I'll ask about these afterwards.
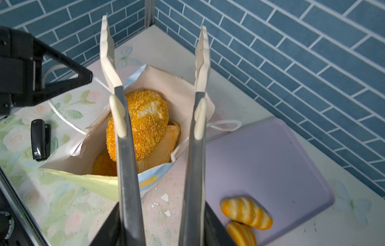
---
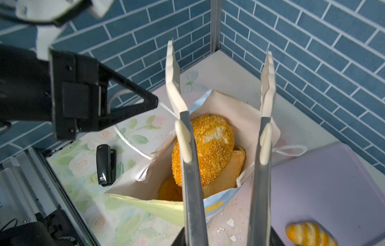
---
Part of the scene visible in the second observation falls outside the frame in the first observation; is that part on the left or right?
left

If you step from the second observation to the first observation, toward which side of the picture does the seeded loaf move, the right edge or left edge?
left edge

